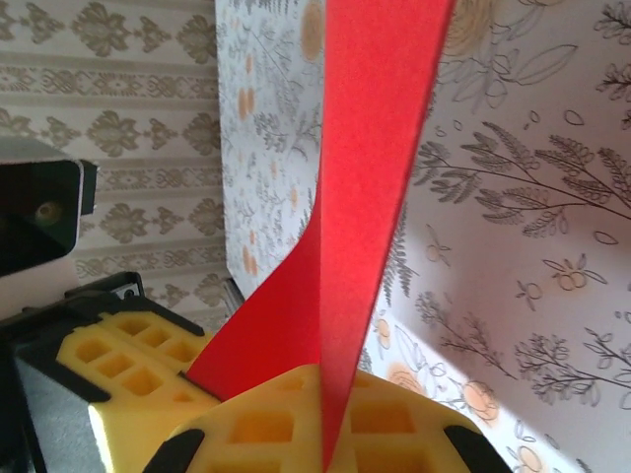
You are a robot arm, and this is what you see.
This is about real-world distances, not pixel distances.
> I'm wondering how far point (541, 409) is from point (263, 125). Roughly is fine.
34 cm or so.
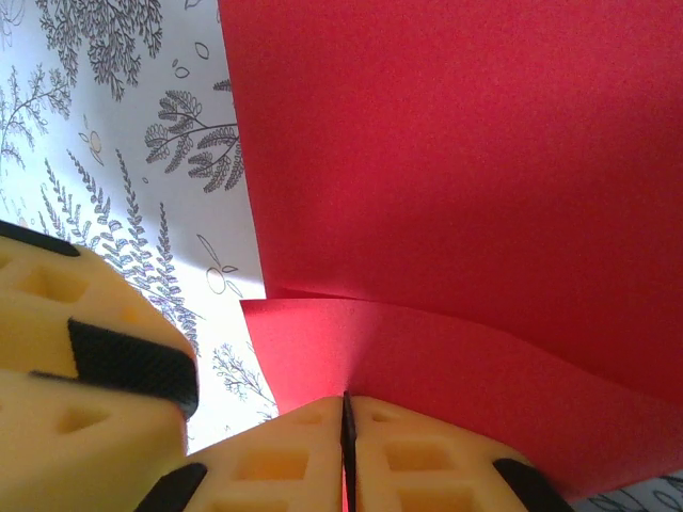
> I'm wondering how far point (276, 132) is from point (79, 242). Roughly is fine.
14 cm or so.
